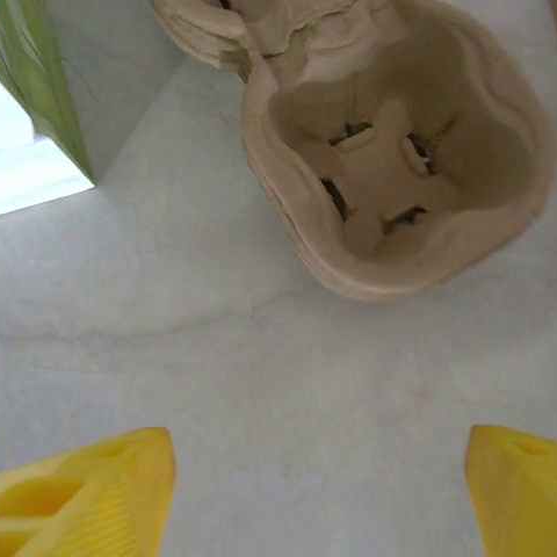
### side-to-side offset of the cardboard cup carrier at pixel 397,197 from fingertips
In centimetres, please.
3.6 right

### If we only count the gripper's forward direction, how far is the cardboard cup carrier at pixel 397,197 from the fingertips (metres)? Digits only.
0.128

